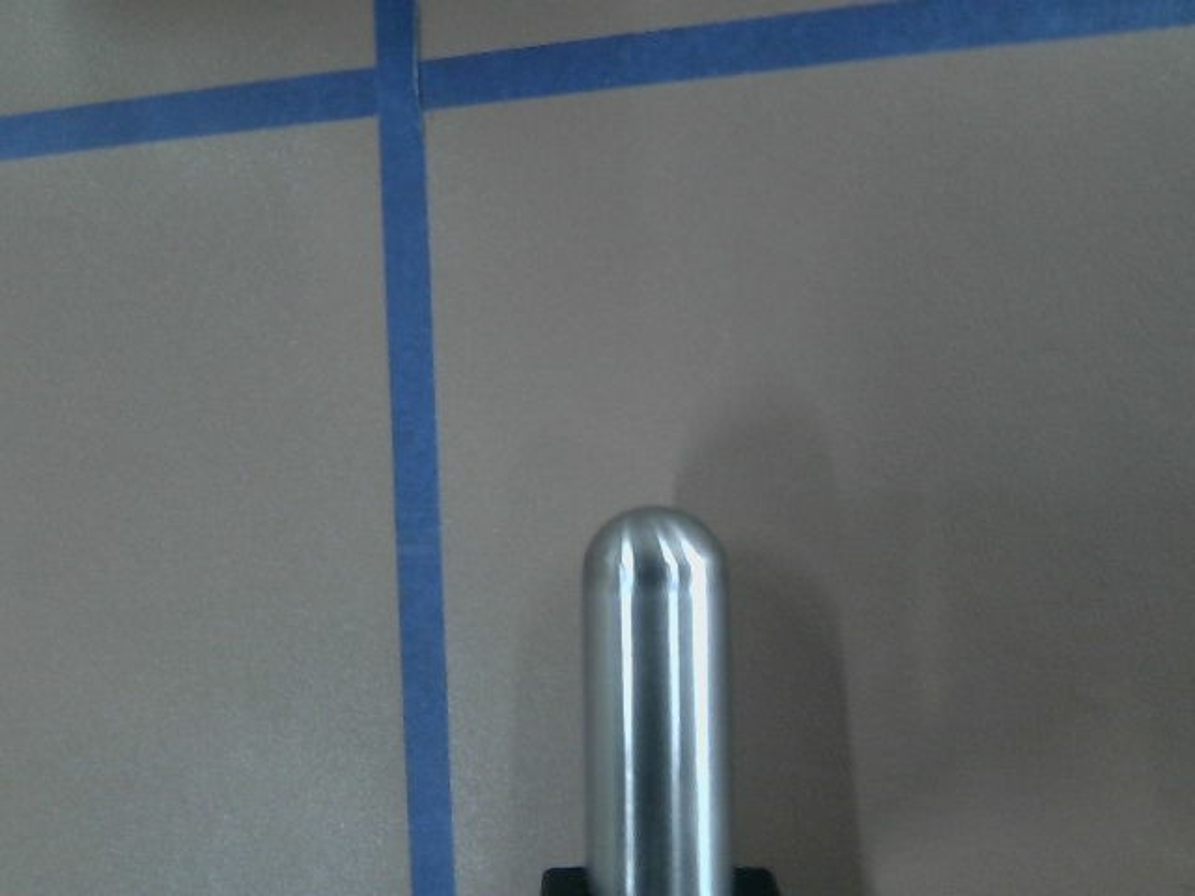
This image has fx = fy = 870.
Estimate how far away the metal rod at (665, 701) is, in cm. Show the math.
Real size ≈ 2.4 cm
Opposite edges: (587, 703), (725, 701)
Size in pixels = √((725 − 587)² + (703 − 701)²) = 138 px
Distance from the camera = focal length × real size ÷ size in pixels = 870 × 2.4 ÷ 138 = 15.1 cm
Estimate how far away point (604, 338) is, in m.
0.167
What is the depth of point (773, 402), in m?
0.161
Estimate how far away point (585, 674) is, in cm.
15.9
